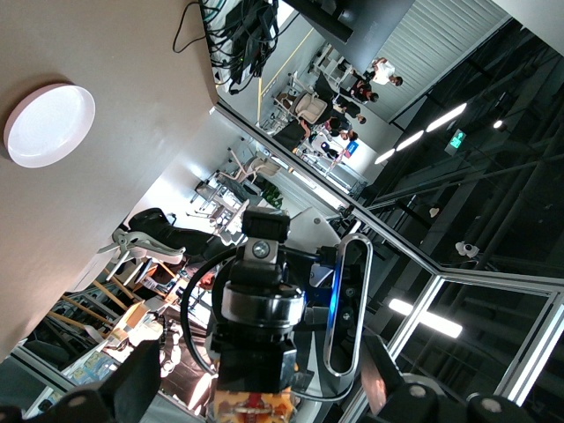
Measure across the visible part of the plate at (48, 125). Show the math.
Actual size ~ 17.5 cm
Edges: (12, 160), (84, 89)
Apparent size = sqrt((84 - 12)**2 + (160 - 89)**2) = 101 px
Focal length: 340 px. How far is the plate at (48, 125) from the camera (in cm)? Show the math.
Distance = focal length * actual size / apparent size = 340 * 17.5 / 101 = 58.9 cm
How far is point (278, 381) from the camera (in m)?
0.216
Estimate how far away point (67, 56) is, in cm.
56.9
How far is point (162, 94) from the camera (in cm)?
93.0
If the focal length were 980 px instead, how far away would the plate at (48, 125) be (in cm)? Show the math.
Distance = focal length * actual size / apparent size = 980 * 17.5 / 101 = 169.8 cm
